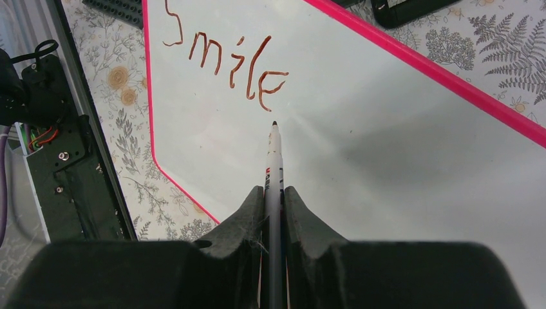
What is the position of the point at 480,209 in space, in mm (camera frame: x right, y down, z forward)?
(116, 29, 157)

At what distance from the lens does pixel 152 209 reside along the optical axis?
1.367 ft

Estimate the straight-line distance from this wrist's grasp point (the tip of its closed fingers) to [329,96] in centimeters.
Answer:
7.4

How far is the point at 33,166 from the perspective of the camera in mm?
458

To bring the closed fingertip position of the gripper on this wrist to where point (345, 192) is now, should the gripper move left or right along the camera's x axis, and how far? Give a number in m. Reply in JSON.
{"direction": "right", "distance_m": 0.054}

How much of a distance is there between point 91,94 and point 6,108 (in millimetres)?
114

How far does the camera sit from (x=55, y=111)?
1.433 ft

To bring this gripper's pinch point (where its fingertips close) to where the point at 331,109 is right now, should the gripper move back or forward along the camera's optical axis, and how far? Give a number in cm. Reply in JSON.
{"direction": "forward", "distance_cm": 3.4}

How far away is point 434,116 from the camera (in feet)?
0.485

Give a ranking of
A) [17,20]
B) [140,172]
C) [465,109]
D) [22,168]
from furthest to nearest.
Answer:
[17,20]
[22,168]
[140,172]
[465,109]

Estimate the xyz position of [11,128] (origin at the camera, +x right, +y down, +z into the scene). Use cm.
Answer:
(-46.1, -5.1, 48.0)

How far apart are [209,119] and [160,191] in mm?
207

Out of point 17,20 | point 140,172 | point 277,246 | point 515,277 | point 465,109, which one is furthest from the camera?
point 17,20

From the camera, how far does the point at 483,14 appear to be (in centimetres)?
37.1

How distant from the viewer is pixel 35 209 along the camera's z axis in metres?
0.450

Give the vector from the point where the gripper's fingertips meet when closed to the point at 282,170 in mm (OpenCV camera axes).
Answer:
(4, -11, 3)

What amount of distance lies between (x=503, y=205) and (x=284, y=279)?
0.131 m

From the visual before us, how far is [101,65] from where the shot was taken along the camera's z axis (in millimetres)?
465

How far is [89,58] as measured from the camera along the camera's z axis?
0.471 m

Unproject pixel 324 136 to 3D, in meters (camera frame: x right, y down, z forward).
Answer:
(0.035, -0.015, 0.198)

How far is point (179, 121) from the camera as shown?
29.9cm

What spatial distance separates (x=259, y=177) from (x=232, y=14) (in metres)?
0.144

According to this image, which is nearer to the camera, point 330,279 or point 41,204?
point 330,279

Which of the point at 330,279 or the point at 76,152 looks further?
the point at 76,152

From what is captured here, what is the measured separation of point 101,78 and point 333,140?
0.442 metres

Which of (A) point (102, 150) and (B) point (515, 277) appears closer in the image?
(B) point (515, 277)

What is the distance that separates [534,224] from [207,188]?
0.294 m
